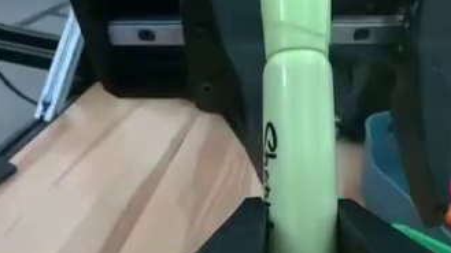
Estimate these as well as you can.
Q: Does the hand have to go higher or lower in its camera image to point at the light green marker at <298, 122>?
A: Up
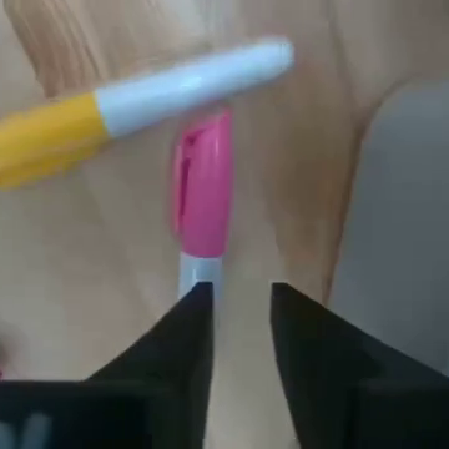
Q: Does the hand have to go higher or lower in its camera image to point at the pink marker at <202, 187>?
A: Up
